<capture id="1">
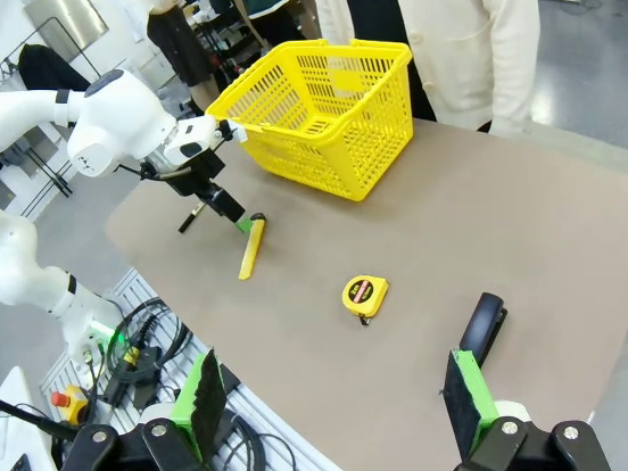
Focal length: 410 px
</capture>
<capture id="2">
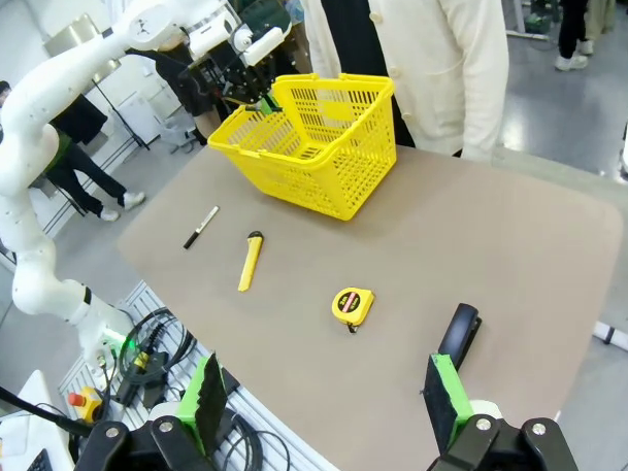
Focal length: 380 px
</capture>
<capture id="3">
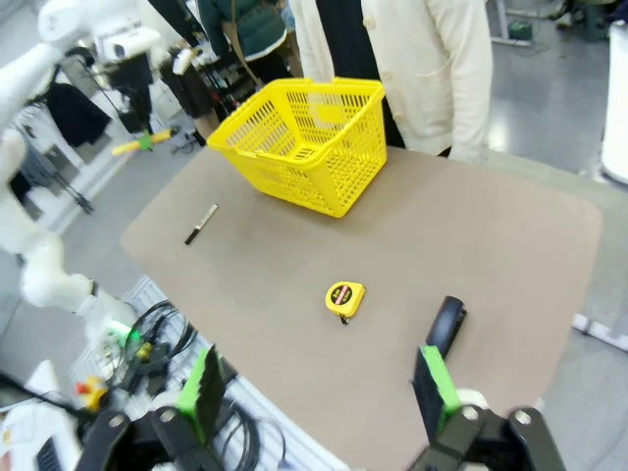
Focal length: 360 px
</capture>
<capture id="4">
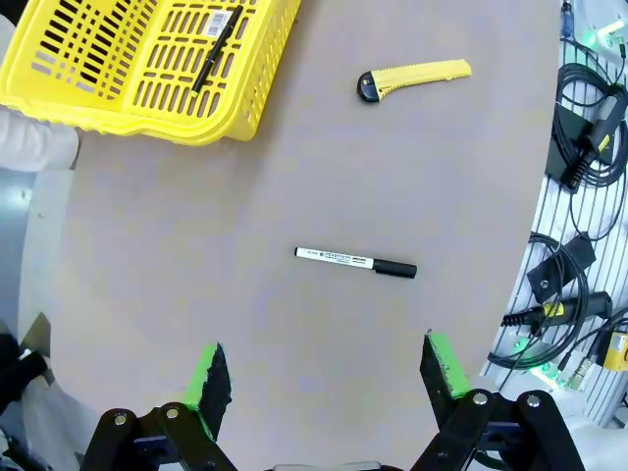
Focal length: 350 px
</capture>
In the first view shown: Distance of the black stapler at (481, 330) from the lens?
About 44.7 centimetres from the camera.
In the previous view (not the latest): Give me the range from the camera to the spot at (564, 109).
Looks like 169.8 centimetres.
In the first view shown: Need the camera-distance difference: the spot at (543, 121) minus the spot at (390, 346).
The spot at (543, 121) is 121.7 centimetres farther back.
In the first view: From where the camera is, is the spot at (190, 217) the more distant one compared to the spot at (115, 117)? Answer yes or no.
yes
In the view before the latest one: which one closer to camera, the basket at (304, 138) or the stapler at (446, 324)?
Going with the stapler.
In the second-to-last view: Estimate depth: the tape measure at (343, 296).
About 58.5 centimetres from the camera.
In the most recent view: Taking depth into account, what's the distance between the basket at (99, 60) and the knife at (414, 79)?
About 37.2 centimetres, straight-line.
